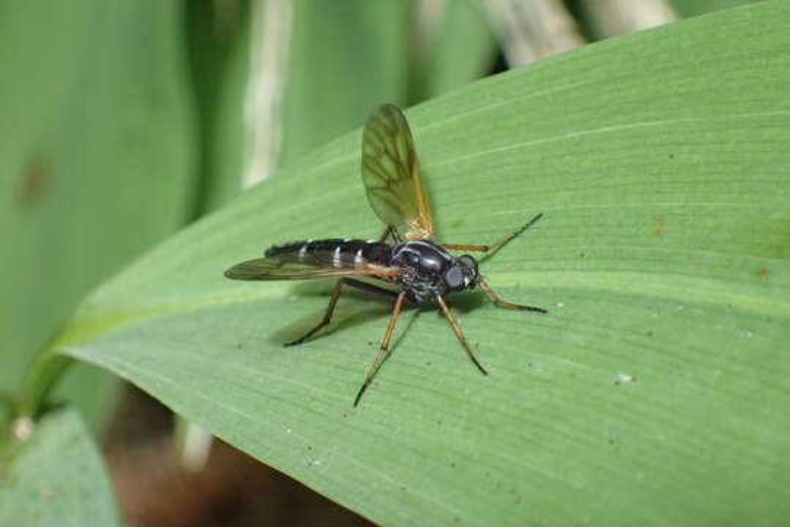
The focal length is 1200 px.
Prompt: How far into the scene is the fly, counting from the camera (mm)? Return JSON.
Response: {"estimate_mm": 55}

